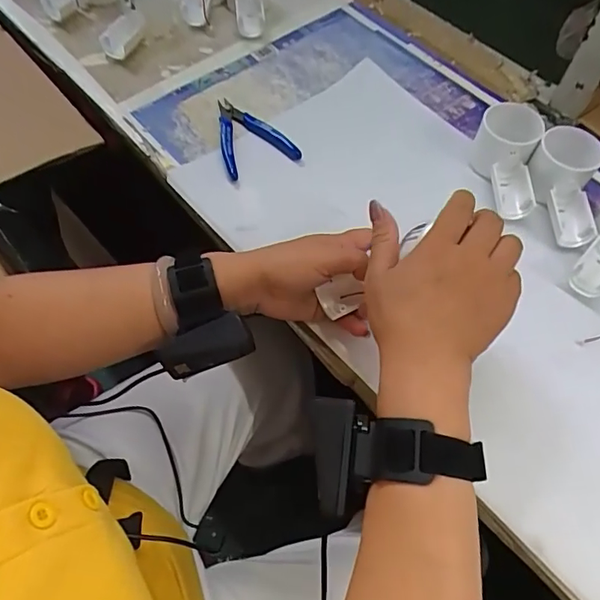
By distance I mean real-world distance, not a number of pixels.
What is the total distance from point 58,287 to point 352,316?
0.754 feet

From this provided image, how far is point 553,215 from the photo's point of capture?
496 millimetres

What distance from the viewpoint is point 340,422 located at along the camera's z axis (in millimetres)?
322

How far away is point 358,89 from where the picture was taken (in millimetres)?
606

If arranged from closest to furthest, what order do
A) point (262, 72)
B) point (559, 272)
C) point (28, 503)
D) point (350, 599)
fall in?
point (28, 503) < point (350, 599) < point (559, 272) < point (262, 72)

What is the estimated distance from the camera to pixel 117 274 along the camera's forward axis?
398 mm

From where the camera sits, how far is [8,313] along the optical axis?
37.9 centimetres

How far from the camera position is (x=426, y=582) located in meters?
0.261

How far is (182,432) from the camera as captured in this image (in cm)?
56.4

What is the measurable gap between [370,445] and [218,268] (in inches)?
7.27

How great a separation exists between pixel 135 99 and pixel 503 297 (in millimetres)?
459

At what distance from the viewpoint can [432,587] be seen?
0.259m

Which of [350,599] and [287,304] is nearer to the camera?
[350,599]

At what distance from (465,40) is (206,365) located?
57.3cm

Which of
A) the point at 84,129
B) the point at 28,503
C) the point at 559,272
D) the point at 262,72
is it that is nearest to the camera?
the point at 28,503

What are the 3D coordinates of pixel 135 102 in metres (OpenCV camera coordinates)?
(-0.185, -0.222, 0.569)

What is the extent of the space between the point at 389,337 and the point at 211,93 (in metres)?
0.392

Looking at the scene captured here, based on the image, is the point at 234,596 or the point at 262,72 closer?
the point at 234,596

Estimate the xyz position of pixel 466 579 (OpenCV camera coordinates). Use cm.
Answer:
(8.4, 14.1, 25.6)

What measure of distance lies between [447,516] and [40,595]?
0.197m

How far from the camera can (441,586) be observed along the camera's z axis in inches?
10.13

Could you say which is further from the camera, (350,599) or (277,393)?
(277,393)

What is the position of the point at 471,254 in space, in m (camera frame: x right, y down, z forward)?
(0.111, -0.029, 0.328)
